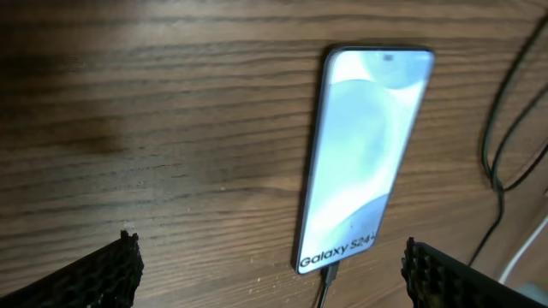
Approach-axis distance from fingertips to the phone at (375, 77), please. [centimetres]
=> About 8 centimetres along the axis.
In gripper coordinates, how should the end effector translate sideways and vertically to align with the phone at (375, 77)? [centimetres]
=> You'd move 5 centimetres to the right and 4 centimetres up.
